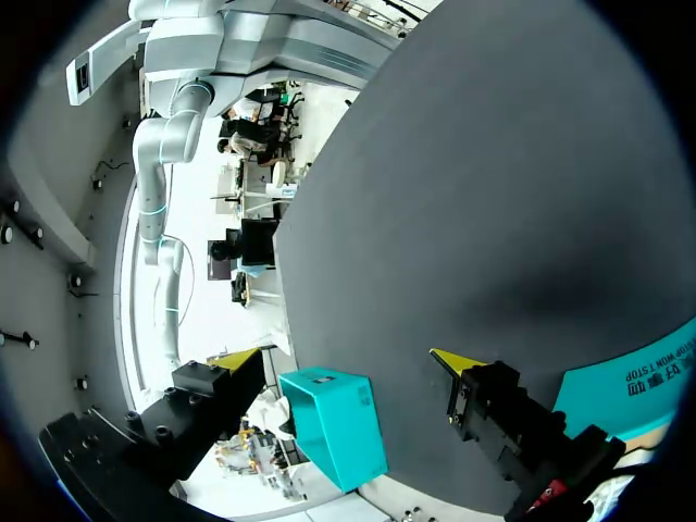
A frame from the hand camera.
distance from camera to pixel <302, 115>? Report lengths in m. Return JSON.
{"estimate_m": 2.94}
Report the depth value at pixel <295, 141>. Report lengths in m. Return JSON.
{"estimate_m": 3.19}
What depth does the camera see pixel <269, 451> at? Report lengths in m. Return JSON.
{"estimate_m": 2.31}
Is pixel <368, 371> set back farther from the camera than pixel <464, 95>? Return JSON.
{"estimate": true}
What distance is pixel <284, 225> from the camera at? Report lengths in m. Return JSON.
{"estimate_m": 1.01}
